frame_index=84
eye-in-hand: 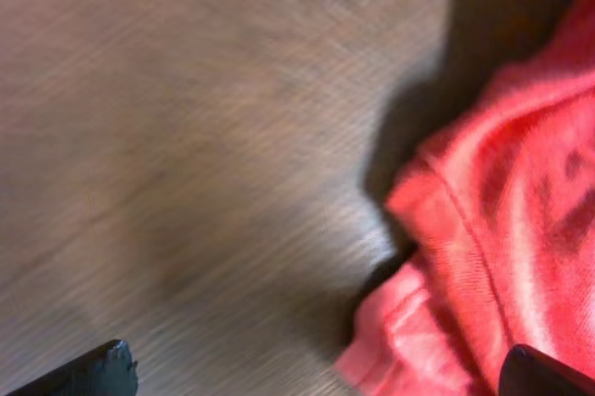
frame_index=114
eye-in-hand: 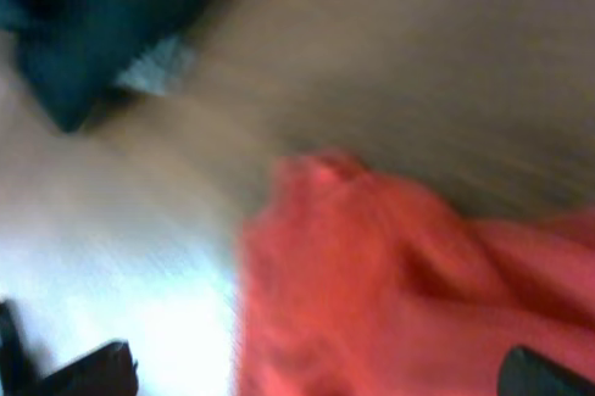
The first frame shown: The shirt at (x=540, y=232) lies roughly 8.4 centimeters from the fingertips.
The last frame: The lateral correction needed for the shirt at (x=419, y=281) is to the right.
